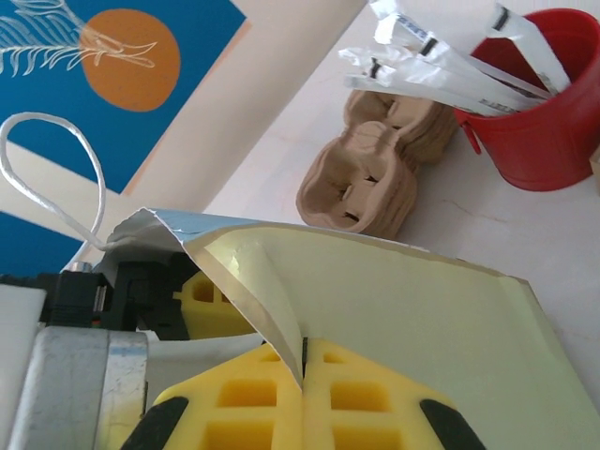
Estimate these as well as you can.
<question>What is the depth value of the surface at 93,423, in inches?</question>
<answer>The camera is 3.0 inches from the surface at 93,423.</answer>
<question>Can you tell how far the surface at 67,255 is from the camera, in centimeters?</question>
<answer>The surface at 67,255 sits about 73.5 centimeters away.</answer>
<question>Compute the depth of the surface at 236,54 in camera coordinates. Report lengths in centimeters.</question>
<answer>69.1 centimeters, roughly.</answer>
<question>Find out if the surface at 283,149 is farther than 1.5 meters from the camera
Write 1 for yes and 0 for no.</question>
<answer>0</answer>
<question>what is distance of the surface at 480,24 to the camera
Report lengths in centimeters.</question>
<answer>I'd estimate 46.4 centimeters.</answer>
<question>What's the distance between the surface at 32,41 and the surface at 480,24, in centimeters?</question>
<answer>Estimated: 63.6 centimeters.</answer>
